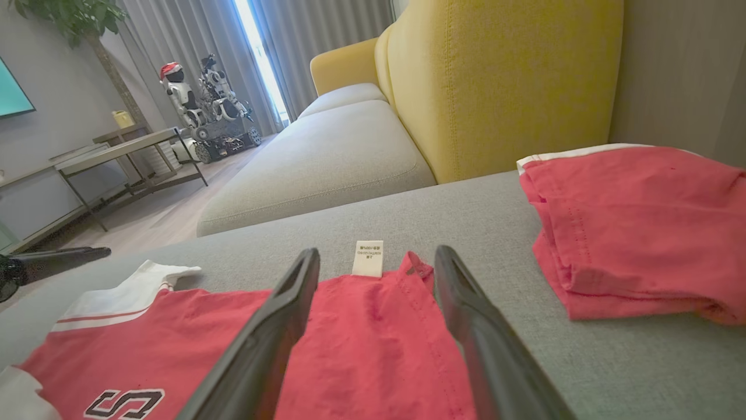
To grasp the small white tag, what opening width is needed in centimeters?

2.6 cm.

What's the distance from my viewpoint to the yellow backrest at x=498, y=67?
[1] 66.0 cm [2] 44.2 cm [3] 29.6 cm [4] 19.8 cm

2

Depth reading at the garment at x=123, y=360?
[1] 13.4 cm [2] 40.5 cm [3] 23.3 cm [4] 7.7 cm

3

